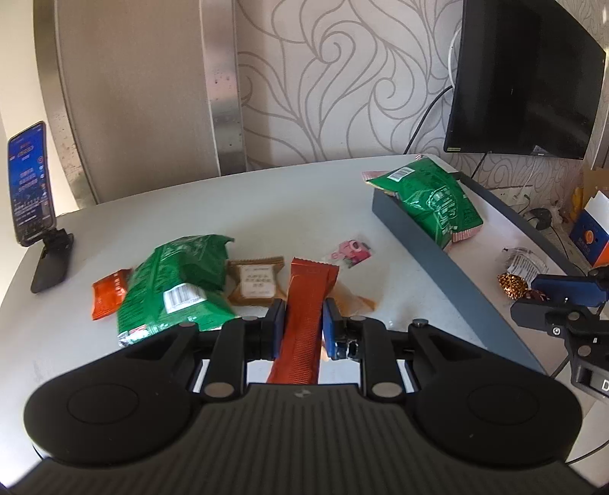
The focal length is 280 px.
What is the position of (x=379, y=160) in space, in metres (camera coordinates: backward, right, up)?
(-0.505, 0.139, 0.146)

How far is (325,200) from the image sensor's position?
1.297 feet

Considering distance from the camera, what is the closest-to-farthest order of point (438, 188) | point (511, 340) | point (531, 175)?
point (511, 340) → point (438, 188) → point (531, 175)

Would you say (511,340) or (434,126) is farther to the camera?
(434,126)

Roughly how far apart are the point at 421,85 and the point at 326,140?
268 millimetres

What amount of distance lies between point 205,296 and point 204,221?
197 mm

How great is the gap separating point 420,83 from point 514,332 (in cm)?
58.3

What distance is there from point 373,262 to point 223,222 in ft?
0.634

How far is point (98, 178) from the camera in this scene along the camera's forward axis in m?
0.458

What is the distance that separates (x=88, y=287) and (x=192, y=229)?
15.8 cm

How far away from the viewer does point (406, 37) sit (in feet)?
1.546

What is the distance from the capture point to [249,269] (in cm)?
25.1

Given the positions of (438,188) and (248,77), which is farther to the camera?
(248,77)

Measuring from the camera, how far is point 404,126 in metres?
0.614

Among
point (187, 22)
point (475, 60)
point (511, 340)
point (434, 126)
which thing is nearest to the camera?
point (511, 340)

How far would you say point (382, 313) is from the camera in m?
0.248

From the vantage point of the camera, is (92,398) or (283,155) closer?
(92,398)

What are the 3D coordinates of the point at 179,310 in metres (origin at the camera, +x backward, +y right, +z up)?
(-0.181, -0.088, -0.050)

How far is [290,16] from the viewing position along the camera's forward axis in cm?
41.1

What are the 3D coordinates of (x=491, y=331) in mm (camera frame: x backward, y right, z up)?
(-198, 162, -81)

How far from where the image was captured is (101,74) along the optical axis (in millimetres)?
342

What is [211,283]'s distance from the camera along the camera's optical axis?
0.719ft

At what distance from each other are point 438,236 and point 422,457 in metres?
0.271
